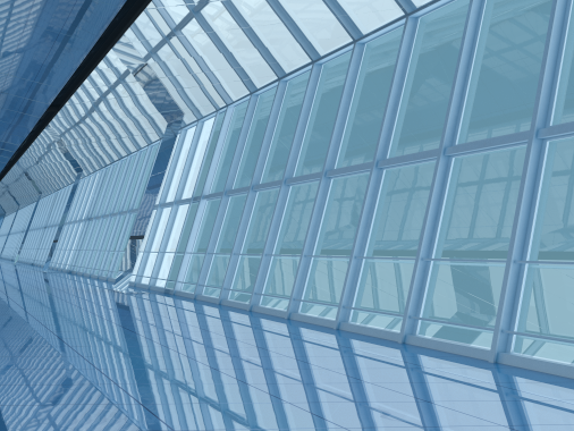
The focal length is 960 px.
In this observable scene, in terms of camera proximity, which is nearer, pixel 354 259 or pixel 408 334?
pixel 408 334

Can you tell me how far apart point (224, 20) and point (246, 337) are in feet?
12.6

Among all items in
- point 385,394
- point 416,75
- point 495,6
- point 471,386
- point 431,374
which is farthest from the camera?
point 495,6

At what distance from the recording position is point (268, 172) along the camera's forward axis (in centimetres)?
3665

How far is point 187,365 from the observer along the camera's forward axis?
29.6 ft

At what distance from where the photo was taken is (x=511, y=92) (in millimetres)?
40708

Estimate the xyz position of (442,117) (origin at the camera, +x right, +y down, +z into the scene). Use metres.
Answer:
(5.99, -3.80, 38.22)

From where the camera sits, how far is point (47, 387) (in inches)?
288

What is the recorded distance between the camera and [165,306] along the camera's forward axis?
1828cm

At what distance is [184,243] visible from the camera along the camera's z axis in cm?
4089

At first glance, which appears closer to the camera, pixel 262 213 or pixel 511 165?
pixel 262 213

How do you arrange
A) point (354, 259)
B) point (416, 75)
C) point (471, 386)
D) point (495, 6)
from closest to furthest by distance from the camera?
1. point (471, 386)
2. point (354, 259)
3. point (416, 75)
4. point (495, 6)

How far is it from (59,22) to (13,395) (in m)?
5.97

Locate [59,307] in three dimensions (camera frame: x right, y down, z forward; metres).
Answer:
(-3.86, 1.54, 16.95)

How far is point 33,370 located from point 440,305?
2869cm

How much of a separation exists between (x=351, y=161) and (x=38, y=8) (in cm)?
2497

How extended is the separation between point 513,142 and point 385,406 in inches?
188

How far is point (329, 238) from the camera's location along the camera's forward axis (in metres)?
34.1

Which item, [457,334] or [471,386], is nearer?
[471,386]

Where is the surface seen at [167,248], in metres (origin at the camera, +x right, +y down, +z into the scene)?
(-2.88, 0.78, 23.97)

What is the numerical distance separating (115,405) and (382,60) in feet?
108

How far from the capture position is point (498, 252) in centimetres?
3825

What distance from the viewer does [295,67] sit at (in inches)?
736
